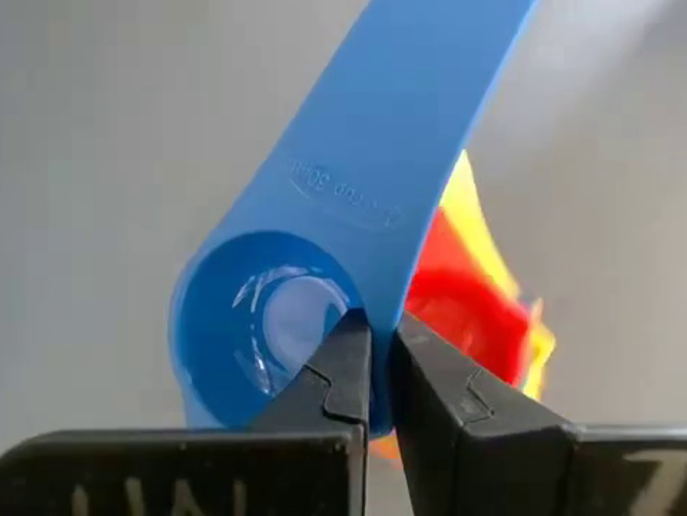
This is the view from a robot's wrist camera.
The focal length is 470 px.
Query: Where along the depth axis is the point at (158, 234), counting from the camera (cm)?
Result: 24.8
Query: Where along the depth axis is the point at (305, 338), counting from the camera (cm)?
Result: 12.2
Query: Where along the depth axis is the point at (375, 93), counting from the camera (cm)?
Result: 11.0
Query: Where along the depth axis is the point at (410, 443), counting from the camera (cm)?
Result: 8.5
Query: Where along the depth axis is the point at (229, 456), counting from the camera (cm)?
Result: 3.5
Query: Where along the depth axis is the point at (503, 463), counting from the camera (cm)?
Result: 5.0
